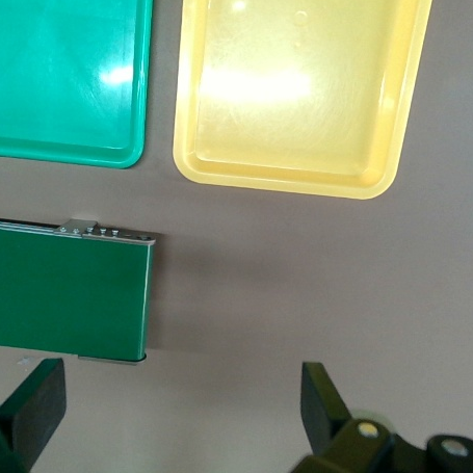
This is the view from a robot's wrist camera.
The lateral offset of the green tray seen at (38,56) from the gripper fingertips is 8 inches to the left.
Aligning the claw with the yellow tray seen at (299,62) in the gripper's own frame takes 5 inches to the right and 8 inches up.
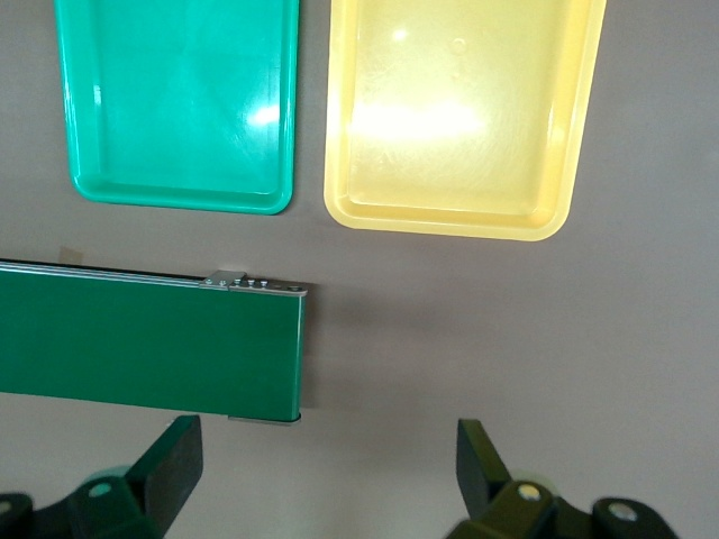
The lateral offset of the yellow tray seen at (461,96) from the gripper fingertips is 5 inches to the right.
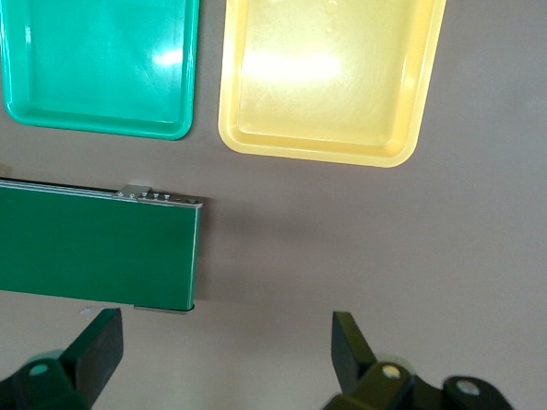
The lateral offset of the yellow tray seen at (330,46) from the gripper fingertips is 5 inches to the right.
